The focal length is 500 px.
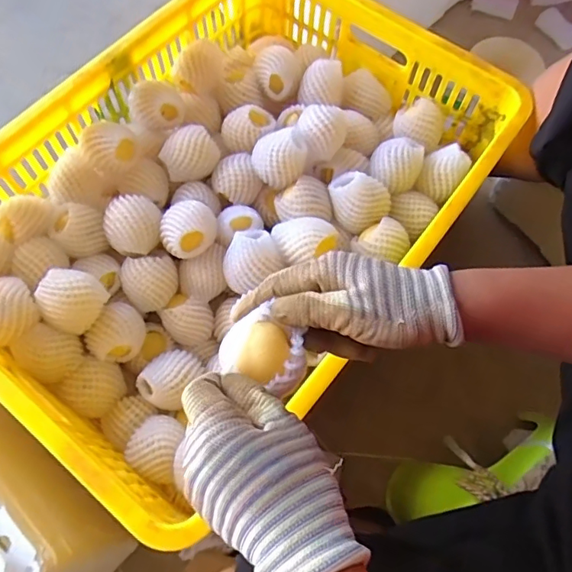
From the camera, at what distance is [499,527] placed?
0.413 m

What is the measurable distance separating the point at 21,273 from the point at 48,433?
208 mm

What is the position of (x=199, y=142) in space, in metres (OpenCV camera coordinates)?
(-0.103, -0.170, 0.594)

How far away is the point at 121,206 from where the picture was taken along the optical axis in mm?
551

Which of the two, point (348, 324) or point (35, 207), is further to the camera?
point (35, 207)

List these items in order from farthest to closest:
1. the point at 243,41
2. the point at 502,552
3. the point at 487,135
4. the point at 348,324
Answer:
the point at 243,41 > the point at 487,135 > the point at 502,552 > the point at 348,324

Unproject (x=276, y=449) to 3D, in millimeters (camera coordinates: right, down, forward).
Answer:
(-6, 90, 276)

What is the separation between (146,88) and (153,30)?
0.064m

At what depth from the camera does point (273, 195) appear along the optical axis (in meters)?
0.612

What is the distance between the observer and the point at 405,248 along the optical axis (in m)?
0.562

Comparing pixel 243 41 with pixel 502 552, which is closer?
pixel 502 552

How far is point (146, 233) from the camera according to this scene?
0.561 meters

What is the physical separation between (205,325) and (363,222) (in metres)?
0.219

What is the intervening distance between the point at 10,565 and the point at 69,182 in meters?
0.379

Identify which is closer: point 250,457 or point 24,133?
point 250,457

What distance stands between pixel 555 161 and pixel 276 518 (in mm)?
420

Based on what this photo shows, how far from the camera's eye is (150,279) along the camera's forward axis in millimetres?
558

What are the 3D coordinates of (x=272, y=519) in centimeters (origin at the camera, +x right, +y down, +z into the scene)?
(-0.7, 12.3, 26.4)

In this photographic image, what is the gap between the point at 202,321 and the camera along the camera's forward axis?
584 mm

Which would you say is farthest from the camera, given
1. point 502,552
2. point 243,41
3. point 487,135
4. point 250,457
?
point 243,41

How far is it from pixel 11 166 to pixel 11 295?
5.75 inches

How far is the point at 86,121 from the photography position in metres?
0.591

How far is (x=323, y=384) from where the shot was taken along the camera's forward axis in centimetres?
42.1
